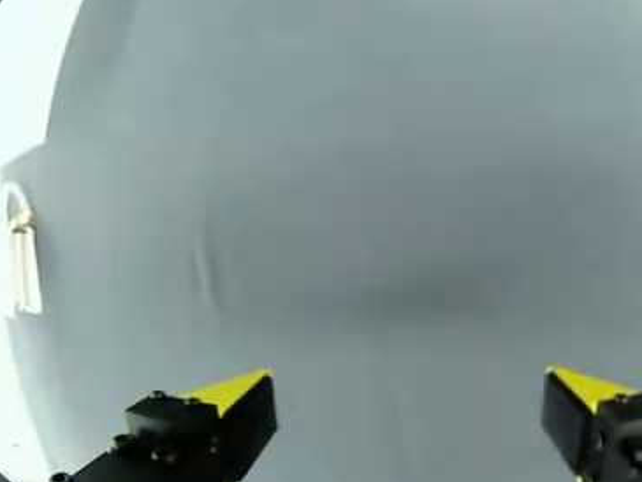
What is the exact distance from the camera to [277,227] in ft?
0.939

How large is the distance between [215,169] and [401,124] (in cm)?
16.3

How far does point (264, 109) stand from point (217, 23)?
129mm

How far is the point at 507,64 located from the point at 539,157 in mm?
72

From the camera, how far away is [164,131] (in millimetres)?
342

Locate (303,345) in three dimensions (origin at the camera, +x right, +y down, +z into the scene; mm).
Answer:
(-15, 79, 278)

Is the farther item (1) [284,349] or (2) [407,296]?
(1) [284,349]

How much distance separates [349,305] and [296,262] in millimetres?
51

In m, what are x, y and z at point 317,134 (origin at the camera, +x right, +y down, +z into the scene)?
(-0.005, -0.079, 0.273)

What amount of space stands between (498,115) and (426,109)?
0.050 m

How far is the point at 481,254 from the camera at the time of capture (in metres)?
0.226

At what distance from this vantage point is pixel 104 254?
382 mm

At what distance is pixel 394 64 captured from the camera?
0.819 feet

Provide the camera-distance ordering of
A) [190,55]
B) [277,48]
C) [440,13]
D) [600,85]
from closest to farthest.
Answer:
[600,85], [440,13], [277,48], [190,55]

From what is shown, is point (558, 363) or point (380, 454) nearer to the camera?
point (558, 363)

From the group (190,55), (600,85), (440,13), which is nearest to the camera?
(600,85)

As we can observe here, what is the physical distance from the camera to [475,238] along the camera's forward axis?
22.8cm

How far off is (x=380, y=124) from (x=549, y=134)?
0.119 metres

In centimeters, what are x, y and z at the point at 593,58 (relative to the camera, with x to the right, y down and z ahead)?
(18.6, -13.4, 19.0)

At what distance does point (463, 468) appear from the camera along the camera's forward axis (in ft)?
0.748

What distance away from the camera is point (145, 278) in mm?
350

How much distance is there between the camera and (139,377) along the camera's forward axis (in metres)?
0.362

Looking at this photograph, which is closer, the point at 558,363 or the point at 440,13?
the point at 558,363
